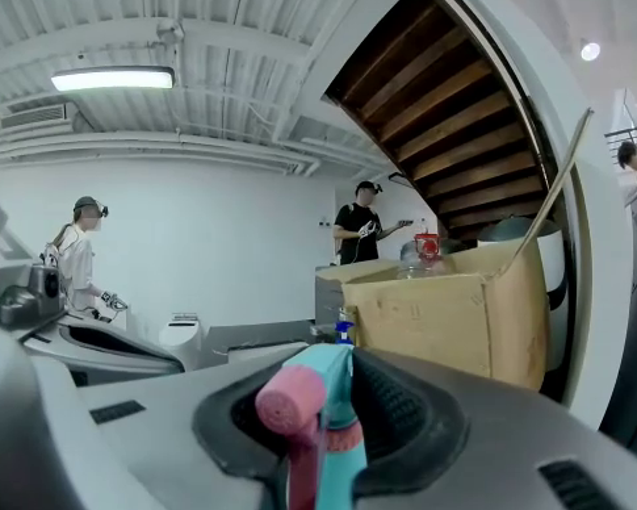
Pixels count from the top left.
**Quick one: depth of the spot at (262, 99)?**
around 173 centimetres

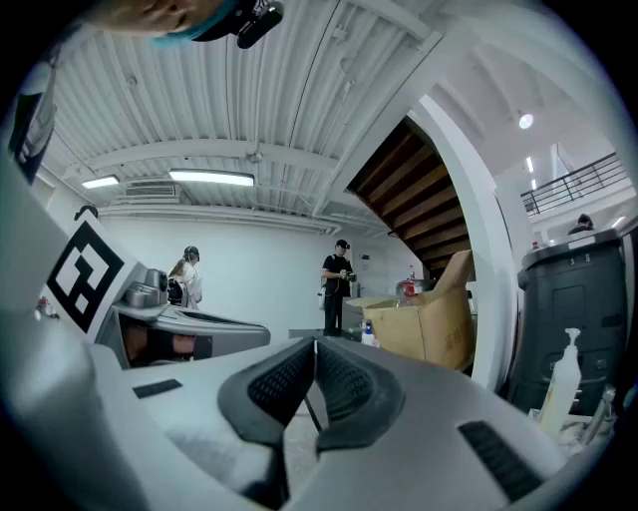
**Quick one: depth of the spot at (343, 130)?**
around 140 centimetres

